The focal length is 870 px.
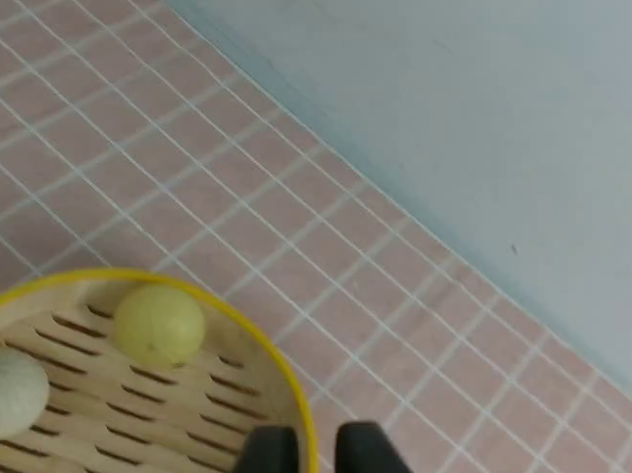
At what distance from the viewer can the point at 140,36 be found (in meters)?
0.746

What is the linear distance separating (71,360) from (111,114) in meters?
0.237

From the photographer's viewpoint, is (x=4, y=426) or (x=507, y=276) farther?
(x=507, y=276)

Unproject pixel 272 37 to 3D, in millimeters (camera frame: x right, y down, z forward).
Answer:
(-35, -161, 712)

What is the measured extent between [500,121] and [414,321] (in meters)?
0.158

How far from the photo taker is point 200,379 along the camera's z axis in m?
0.540

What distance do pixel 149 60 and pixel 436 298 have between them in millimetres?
308

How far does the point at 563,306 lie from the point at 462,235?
9.4 cm

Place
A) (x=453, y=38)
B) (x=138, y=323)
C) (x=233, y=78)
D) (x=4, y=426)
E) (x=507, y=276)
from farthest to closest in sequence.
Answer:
(x=233, y=78) > (x=507, y=276) > (x=453, y=38) > (x=138, y=323) > (x=4, y=426)

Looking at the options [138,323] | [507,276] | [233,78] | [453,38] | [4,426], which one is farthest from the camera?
[233,78]

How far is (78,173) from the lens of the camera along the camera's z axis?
0.637 m

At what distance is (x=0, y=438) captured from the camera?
468 millimetres

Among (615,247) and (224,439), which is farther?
(615,247)

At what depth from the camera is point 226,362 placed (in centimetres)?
55.3

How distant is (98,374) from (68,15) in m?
0.351

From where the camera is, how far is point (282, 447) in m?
0.105

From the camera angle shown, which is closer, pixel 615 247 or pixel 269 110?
pixel 615 247

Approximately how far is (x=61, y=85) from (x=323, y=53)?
0.207m

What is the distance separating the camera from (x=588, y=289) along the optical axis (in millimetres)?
659

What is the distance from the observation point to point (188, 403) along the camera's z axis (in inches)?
20.86

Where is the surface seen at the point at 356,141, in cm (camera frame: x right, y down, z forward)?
(3.3, -7.8, 71.8)

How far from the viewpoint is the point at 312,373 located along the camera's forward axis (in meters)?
0.600

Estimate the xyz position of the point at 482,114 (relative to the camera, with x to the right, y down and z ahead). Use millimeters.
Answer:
(118, -86, 628)
